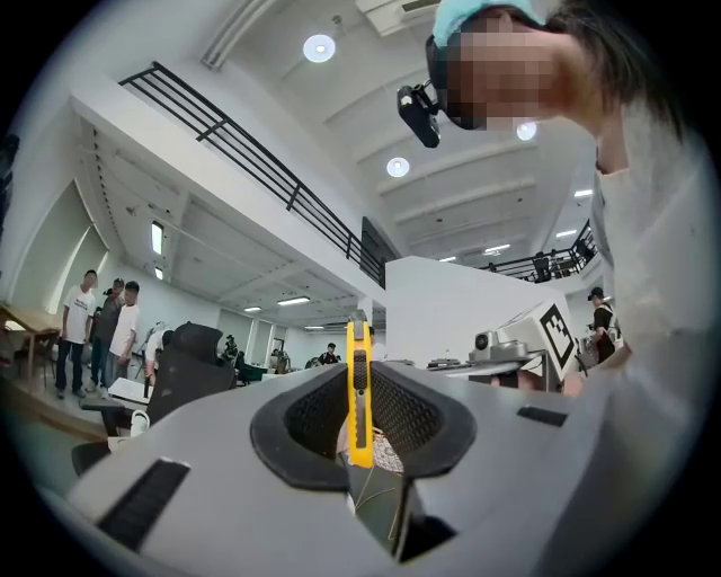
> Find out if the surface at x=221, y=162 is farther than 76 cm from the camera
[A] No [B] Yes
[B] Yes
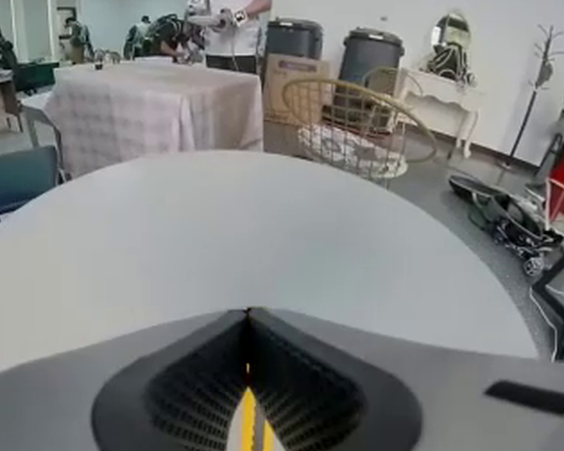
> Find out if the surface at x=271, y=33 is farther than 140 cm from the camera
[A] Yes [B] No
[A] Yes
